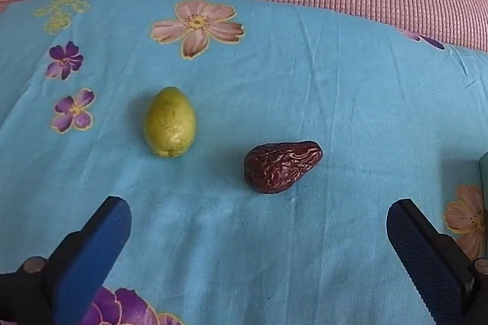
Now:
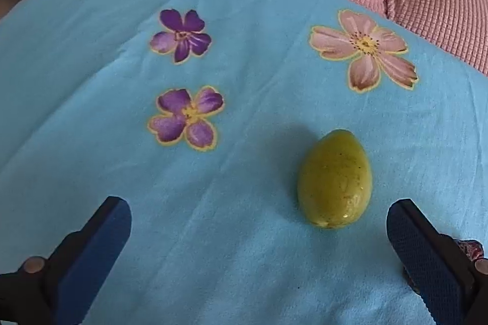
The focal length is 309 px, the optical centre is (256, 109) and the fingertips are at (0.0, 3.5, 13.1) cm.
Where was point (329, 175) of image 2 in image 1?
[154, 117]
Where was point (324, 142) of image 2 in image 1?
[155, 98]
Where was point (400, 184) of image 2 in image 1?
[230, 114]
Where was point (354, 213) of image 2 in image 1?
[183, 139]
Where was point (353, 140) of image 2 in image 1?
[173, 91]
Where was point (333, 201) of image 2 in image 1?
[158, 133]
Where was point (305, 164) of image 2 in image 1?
[145, 117]
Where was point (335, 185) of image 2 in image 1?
[157, 122]
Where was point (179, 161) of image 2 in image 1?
[72, 140]
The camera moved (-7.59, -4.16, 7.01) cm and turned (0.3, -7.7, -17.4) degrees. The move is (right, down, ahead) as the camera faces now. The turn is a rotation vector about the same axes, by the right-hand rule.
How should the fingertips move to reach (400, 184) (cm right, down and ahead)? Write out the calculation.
Match in image 1: (230, 114)
Lens distortion: too large to triangulate
Depth ≈ 16.9 cm
Right of the camera ≈ 8.7 cm
Down from the camera ≈ 4.6 cm
From the fingertips = (right, down, depth) − fingertips = (8.7, 4.6, 16.9) − (0.0, 3.5, 13.1) = (8.7, 1.1, 3.8) cm
Between the fingers? no
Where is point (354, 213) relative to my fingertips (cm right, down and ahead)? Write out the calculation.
Match in image 1: (183, 139)
Lens distortion: too large to triangulate
Depth ≈ 13.8 cm
Right of the camera ≈ 4.7 cm
Down from the camera ≈ 5.0 cm
From the fingertips = (right, down, depth) − fingertips = (4.7, 5.0, 13.8) − (0.0, 3.5, 13.1) = (4.7, 1.5, 0.7) cm
Between the fingers? maybe
